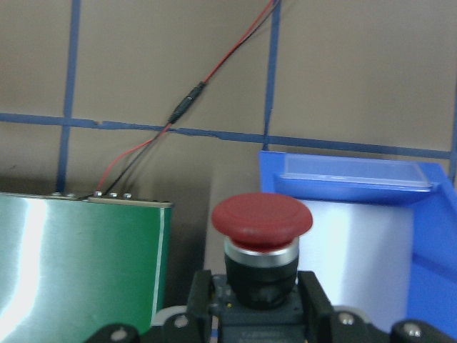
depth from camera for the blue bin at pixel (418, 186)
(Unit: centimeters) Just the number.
34.1

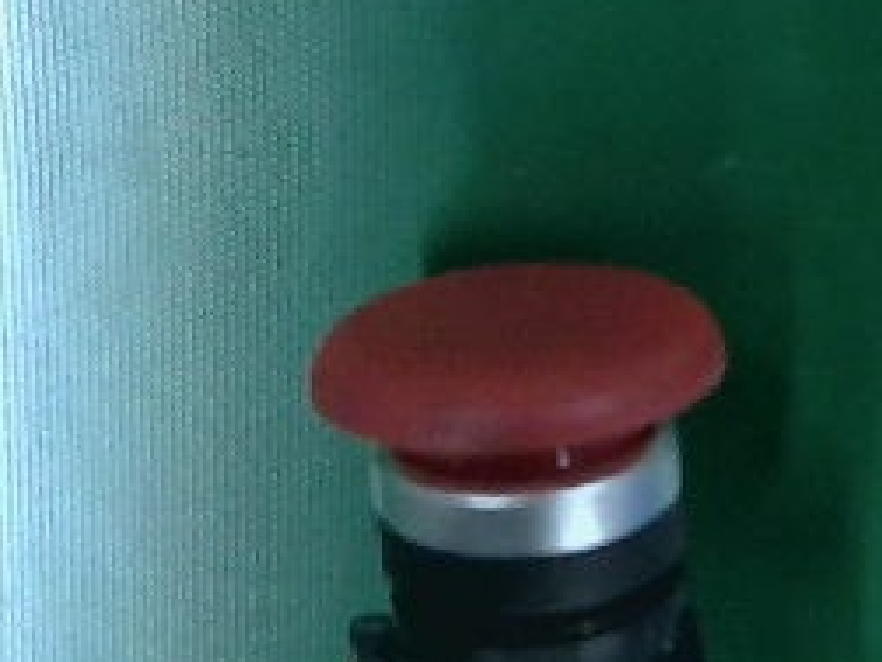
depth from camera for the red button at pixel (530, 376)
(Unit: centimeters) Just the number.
14.2

